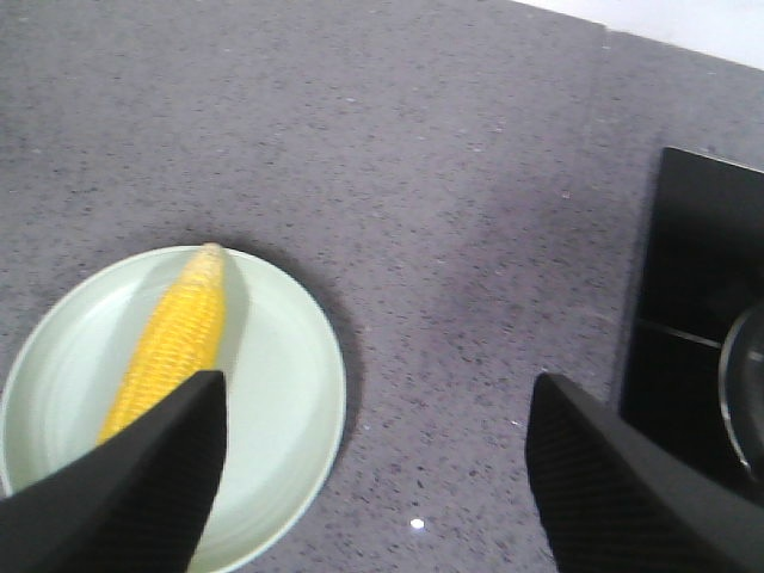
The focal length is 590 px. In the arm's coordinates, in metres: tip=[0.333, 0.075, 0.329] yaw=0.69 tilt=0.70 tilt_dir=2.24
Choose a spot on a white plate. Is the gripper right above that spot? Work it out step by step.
White plate: pixel (282, 367)
Spot straight below the gripper: (362, 450)
Error right in the image ≈ -0.052 m
Error up in the image ≈ 0.050 m
Image right, in the arm's axes = (cos(yaw), sin(yaw)) = (cos(0.69), sin(0.69)) = (0.771, 0.637)
Image up, in the arm's axes = (-sin(yaw), cos(yaw)) = (-0.637, 0.771)
Move = error right * image right + error up * image up = -0.052 * (0.771, 0.637) + 0.050 * (-0.637, 0.771) = (-0.072, 0.005) m
New position = tip + move = (0.333, 0.075) + (-0.072, 0.005) = (0.261, 0.080) m
Distance to move = sqrt((-0.072)^2 + 0.005^2) = 0.072 m
Lined up (within 0.02 m)? 0.072 >= 0.02, so no
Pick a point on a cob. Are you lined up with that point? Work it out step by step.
Cob: pixel (179, 343)
Spot straight below the gripper: (362, 450)
Error right in the image ≈ -0.107 m
Error up in the image ≈ 0.056 m
Image right, in the arm's axes = (cos(yaw), sin(yaw)) = (cos(0.69), sin(0.69)) = (0.771, 0.637)
Image up, in the arm's axes = (-sin(yaw), cos(yaw)) = (-0.637, 0.771)
Move = error right * image right + error up * image up = -0.107 * (0.771, 0.637) + 0.056 * (-0.637, 0.771) = (-0.118, -0.025) m
New position = tip + move = (0.333, 0.075) + (-0.118, -0.025) = (0.215, 0.050) m
Distance to move = sqrt((-0.118)^2 + (-0.025)^2) = 0.121 m
Lined up (within 0.02 m)? 0.121 >= 0.02, so no
